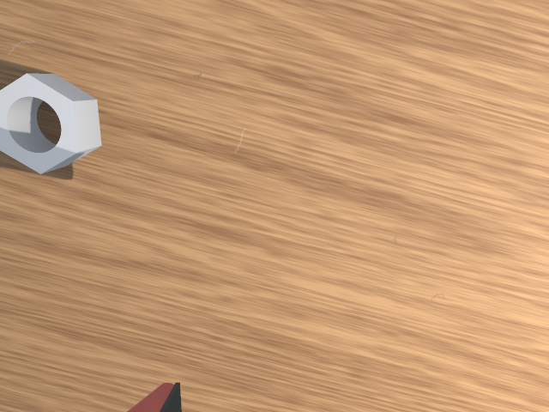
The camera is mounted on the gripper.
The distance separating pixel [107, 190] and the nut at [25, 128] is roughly 5 cm.
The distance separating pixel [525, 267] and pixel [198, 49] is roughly 19 cm.
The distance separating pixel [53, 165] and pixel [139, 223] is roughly 5 cm.
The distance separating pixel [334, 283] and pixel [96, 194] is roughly 13 cm.
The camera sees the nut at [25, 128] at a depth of 22 cm.
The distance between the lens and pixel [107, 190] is 23 cm.
